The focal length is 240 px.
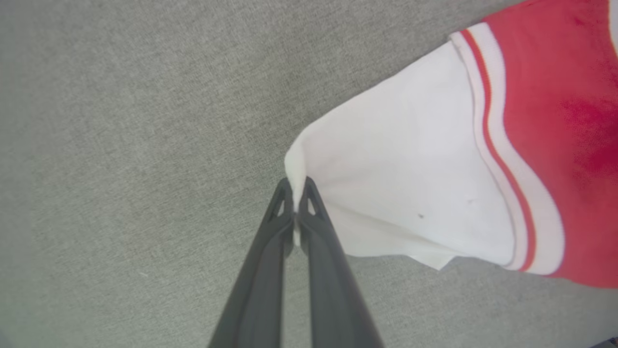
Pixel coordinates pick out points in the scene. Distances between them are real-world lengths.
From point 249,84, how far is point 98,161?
10.9cm

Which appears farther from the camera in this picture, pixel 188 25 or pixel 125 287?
pixel 125 287

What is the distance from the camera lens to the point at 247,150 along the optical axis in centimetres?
13.4

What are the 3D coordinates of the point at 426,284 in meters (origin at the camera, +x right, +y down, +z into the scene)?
(0.073, 0.073, 0.142)

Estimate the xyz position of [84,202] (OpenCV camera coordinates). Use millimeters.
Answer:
(-146, 24, 149)

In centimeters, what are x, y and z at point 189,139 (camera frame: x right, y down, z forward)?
(-6.8, -1.6, 13.6)

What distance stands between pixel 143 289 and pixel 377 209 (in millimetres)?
163

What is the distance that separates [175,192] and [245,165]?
4.8cm

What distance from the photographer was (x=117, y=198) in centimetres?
14.5

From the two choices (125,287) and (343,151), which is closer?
(343,151)

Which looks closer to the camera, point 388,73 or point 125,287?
point 388,73

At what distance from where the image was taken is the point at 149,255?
15.0 cm

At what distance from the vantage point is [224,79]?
13.0 centimetres

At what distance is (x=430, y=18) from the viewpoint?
0.119 m

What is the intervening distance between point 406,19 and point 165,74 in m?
0.135

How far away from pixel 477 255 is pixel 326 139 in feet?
0.372

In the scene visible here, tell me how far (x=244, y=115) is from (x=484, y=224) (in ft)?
0.492

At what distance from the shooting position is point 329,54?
0.124 metres

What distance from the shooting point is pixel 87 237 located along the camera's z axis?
152 millimetres

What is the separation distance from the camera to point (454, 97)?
12.4 cm

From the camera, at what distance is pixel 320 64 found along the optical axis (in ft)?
0.411
